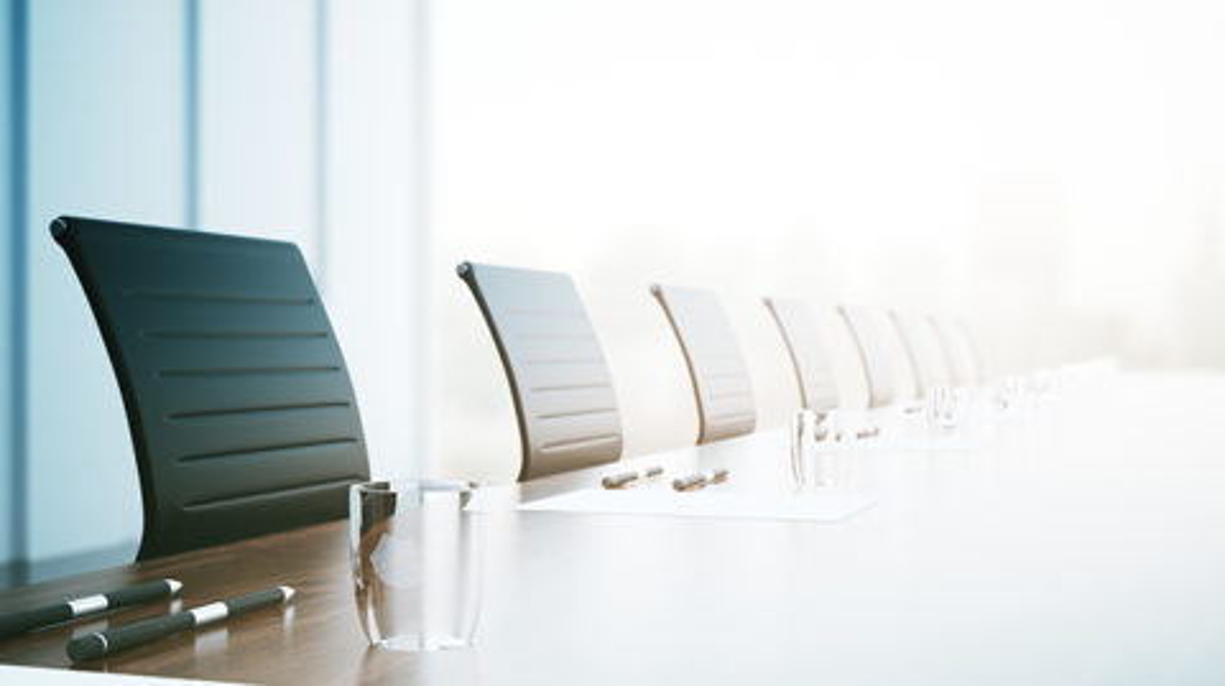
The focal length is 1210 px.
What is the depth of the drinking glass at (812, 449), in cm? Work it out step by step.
Opposite edges: (812, 411), (810, 488)
Actual size ≈ 10.9 cm
Size in pixels = √((812 − 810)² + (488 − 411)²) = 77 px
Distance from the camera = focal length × actual size / size in pixels = 1210 × 10.9 / 77 = 171.3 cm
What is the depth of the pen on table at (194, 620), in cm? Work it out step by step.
Opposite edges: (67, 654), (293, 588)
Actual size ≈ 15.9 cm
Size in pixels = √((293 − 67)² + (654 − 588)²) = 235 px
Distance from the camera = focal length × actual size / size in pixels = 1210 × 15.9 / 235 = 81.9 cm
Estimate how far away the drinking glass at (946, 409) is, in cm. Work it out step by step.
Opposite edges: (946, 386), (946, 432)
Actual size ≈ 10.4 cm
Size in pixels = 432 − 386 = 46 px
Distance from the camera = focal length × actual size / size in pixels = 1210 × 10.4 / 46 = 273.6 cm
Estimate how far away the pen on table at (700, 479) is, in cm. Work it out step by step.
Opposite edges: (671, 485), (729, 474)
Actual size ≈ 8.6 cm
Size in pixels = √((729 − 671)² + (485 − 474)²) = 59 px
Distance from the camera = focal length × actual size / size in pixels = 1210 × 8.6 / 59 = 176.4 cm
